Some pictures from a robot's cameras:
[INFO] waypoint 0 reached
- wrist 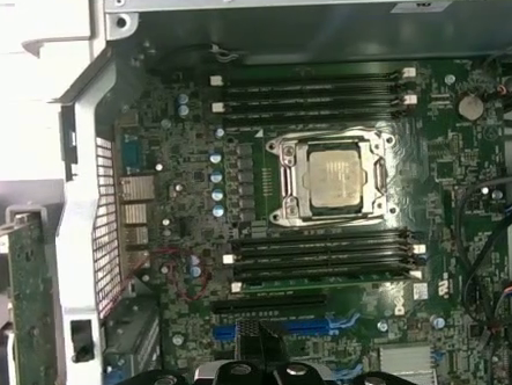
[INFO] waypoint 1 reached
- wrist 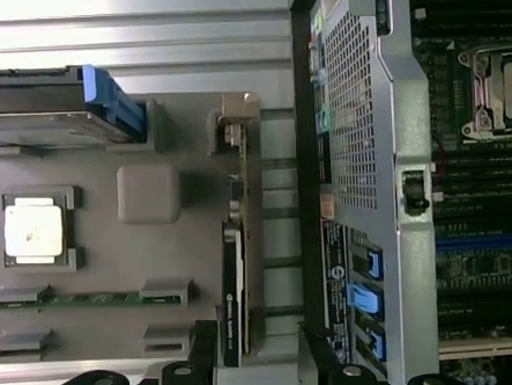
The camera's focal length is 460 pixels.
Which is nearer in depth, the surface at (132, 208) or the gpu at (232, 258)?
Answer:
the surface at (132, 208)
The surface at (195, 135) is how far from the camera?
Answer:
35.9 centimetres
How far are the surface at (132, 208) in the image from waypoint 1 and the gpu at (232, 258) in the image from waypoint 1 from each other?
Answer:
8.9 centimetres
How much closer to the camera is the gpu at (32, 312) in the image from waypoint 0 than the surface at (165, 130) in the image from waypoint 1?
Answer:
4.8 centimetres
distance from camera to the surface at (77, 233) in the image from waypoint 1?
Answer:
35.1 centimetres
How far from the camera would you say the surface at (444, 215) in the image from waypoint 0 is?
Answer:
37.1 centimetres
